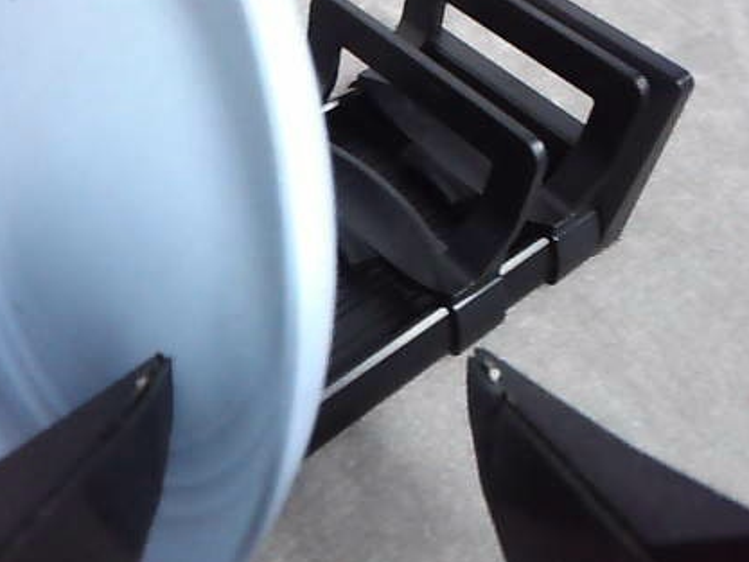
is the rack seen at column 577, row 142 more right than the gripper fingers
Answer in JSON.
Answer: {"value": true}
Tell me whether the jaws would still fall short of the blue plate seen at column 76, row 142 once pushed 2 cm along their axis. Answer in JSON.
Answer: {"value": true}
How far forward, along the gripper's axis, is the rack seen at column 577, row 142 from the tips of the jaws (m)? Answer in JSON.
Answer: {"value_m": 0.158}
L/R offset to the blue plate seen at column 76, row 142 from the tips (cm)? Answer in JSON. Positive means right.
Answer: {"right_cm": -5.0}
